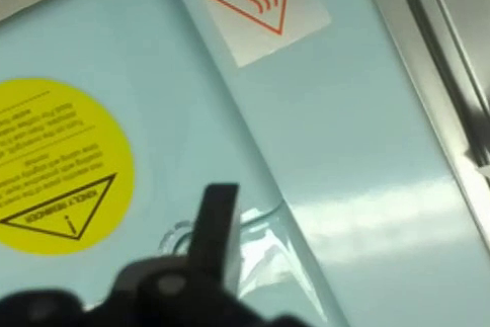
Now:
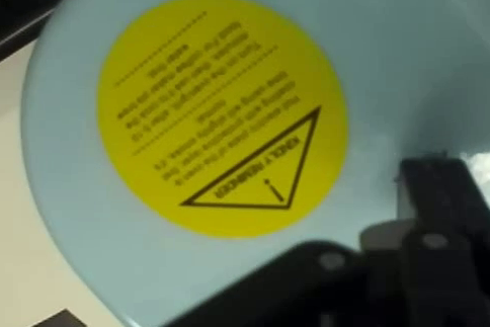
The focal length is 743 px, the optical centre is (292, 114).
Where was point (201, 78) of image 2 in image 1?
[35, 135]
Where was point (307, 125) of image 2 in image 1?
[104, 183]
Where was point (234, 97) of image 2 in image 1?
[56, 154]
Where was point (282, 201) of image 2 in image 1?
[75, 234]
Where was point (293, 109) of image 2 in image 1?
[97, 171]
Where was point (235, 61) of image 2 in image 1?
[62, 129]
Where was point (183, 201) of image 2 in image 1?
[0, 220]
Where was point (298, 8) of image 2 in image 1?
[115, 104]
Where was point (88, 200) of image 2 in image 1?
out of view
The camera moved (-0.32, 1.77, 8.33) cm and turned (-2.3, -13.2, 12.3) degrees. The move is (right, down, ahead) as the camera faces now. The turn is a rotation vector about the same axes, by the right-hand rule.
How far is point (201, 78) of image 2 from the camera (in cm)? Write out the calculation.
In image 1: (35, 135)
Lens distortion: small
Corrected for the turn = (35, 135) rotated by (2.3, 13.2, -12.3) degrees = (221, 139)
Disparity in y = 139 - 78 = 61 px
Pixels from centre = 139 - 114 = 25 px
Depth = (focal length * move down - pixels from centre * move ahead) / disparity = (743 * 1.77 - 25 * 8.33) / 61 = (1315.11 - 208.25) / 61 = 1106.86 / 61 = 18.1 cm
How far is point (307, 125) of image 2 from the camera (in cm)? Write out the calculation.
In image 1: (104, 183)
Lens distortion: small
Corrected for the turn = (104, 183) rotated by (2.3, 13.2, -12.3) degrees = (293, 171)
Disparity in y = 171 - 125 = 46 px
Pixels from centre = 171 - 114 = 57 px
Depth = (focal length * move down - pixels from centre * move ahead) / disparity = (743 * 1.77 - 57 * 8.33) / 46 = (1315.11 - 474.81) / 46 = 840.3 / 46 = 18.3 cm
